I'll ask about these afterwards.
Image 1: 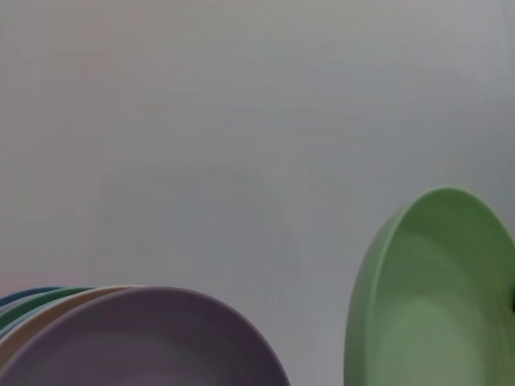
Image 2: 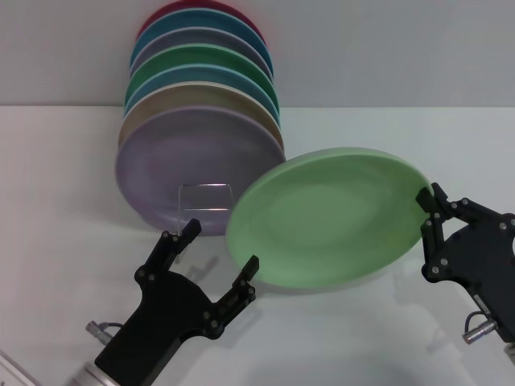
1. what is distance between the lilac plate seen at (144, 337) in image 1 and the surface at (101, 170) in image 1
0.247 m.
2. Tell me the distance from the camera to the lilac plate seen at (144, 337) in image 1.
0.295 m.
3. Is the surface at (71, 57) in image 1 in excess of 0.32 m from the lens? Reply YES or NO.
YES.
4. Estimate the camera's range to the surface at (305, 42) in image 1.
0.661 m.
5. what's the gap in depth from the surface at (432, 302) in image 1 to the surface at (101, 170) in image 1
0.131 m.
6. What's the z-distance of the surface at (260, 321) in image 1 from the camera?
0.560 m.
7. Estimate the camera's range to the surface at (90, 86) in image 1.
0.506 m.
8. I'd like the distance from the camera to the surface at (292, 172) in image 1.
0.617 m.
